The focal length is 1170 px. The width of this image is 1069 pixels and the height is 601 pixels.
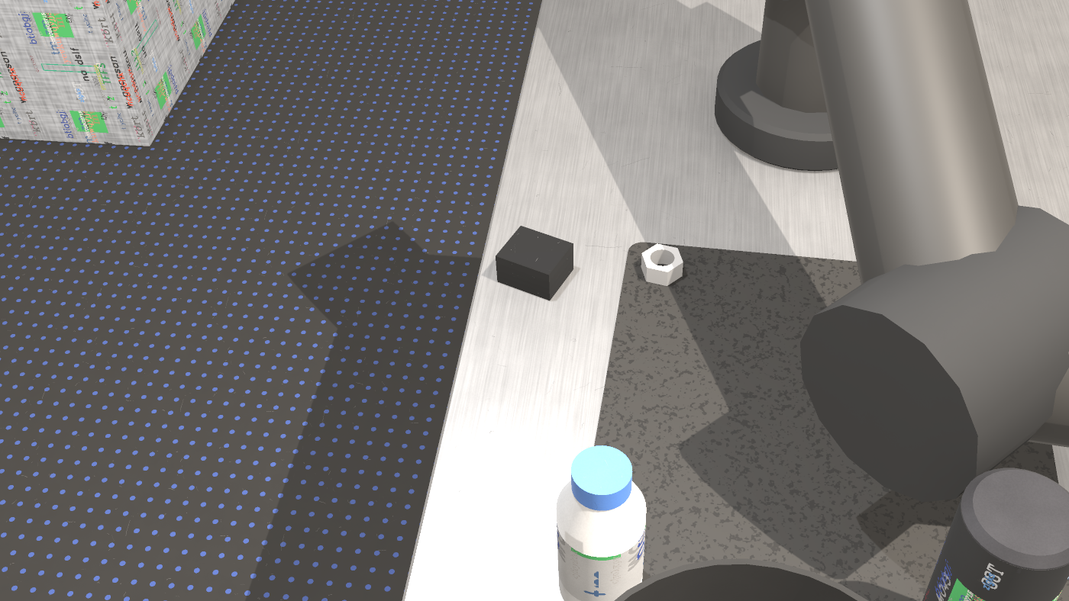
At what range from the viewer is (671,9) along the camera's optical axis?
1064 mm

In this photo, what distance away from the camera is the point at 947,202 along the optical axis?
1.895 ft

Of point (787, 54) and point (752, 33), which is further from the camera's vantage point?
point (752, 33)

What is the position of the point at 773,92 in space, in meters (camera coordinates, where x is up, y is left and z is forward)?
(0.159, -0.182, 0.894)

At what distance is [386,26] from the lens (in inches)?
97.82

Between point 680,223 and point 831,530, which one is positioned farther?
point 680,223

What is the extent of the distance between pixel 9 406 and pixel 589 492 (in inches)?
57.18

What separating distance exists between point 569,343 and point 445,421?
0.101 metres

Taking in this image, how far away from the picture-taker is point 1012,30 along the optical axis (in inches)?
40.18

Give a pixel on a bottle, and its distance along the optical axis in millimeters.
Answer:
[600, 528], 576 millimeters

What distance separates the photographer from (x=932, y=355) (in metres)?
0.528

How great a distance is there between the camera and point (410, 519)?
1596 mm

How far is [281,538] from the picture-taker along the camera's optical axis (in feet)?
5.187

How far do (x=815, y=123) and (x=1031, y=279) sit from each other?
344mm

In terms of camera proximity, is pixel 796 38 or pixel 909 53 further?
pixel 796 38

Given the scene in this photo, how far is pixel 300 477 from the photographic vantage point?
1.652 metres

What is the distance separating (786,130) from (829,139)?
0.106ft

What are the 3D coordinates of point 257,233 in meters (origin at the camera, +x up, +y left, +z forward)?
(0.115, 0.478, 2.025)
